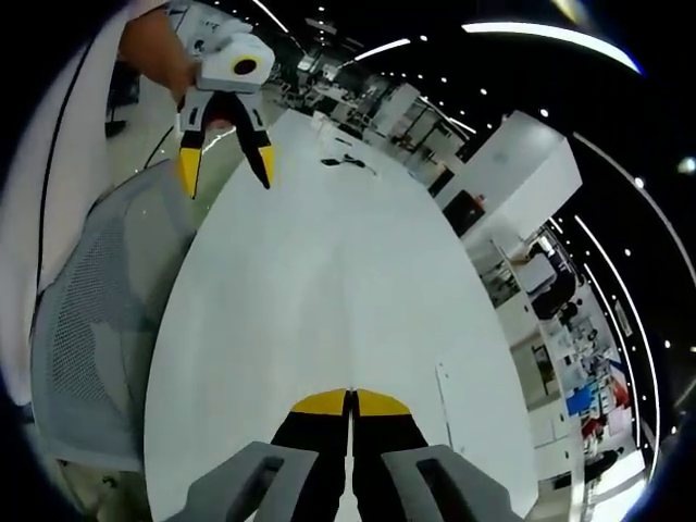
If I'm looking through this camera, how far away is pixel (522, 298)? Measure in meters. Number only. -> 1.810
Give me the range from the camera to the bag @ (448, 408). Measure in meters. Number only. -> 0.443
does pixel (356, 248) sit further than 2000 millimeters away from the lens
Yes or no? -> No.
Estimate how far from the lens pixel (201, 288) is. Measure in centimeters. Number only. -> 31.9
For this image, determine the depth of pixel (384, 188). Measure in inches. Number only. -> 41.5
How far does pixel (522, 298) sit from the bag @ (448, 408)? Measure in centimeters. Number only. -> 202.8
